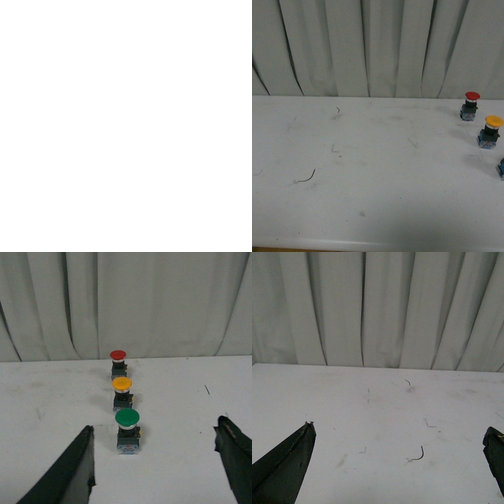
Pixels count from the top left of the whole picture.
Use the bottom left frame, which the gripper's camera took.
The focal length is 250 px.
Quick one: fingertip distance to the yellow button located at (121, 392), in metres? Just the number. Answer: 0.376
